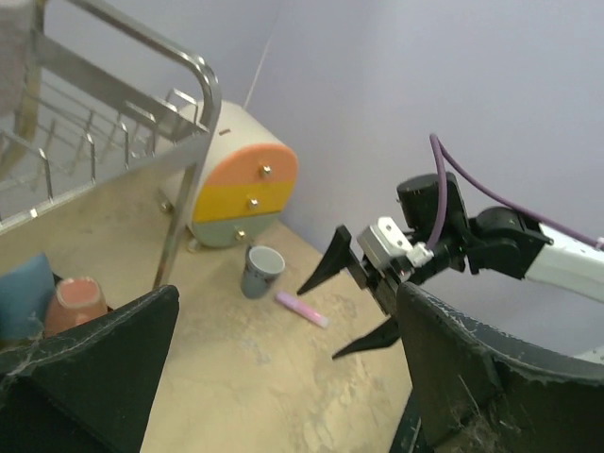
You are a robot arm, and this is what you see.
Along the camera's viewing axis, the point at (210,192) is 62.1 cm out.
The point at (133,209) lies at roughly 74.6 cm from the camera.
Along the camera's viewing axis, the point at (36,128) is 40.1 cm out.
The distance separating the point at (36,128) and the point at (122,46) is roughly 25.4 cm.
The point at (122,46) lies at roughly 58.0 cm from the camera.
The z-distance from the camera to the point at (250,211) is 72.2 cm.
